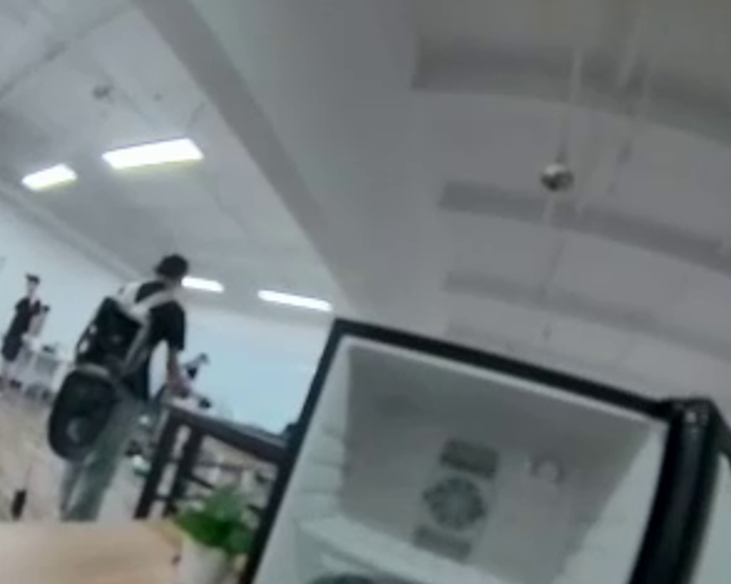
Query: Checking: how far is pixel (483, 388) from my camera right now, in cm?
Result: 42 centimetres
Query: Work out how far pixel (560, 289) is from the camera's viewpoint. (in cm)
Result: 392 centimetres
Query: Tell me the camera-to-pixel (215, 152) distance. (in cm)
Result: 326 centimetres
